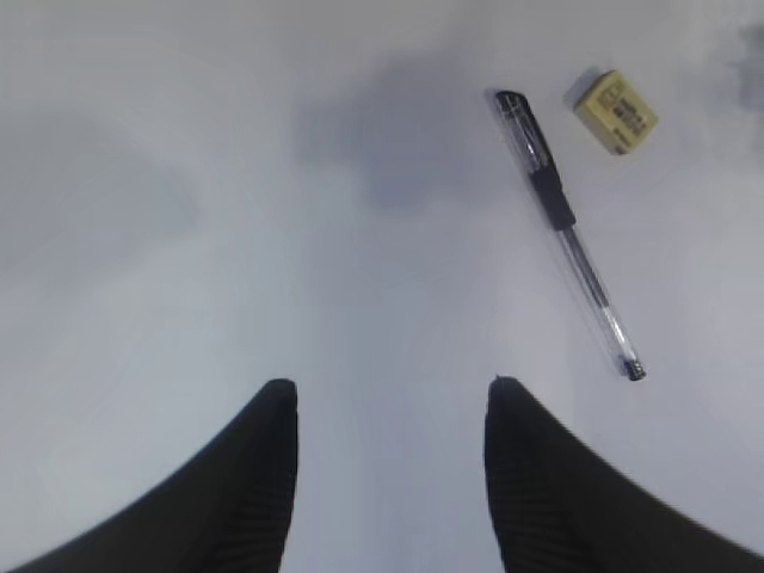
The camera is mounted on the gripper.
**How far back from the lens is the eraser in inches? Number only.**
10.4

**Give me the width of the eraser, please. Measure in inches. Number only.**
1.4

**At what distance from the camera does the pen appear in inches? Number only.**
10.8

